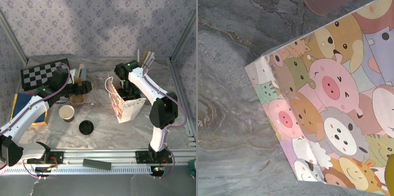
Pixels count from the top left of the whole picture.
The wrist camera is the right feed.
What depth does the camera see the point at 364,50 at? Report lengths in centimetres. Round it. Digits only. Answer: 19
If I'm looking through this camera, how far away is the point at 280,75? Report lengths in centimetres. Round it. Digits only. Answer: 30
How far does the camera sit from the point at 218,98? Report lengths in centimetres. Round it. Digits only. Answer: 33
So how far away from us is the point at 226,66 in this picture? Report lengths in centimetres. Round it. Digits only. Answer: 34
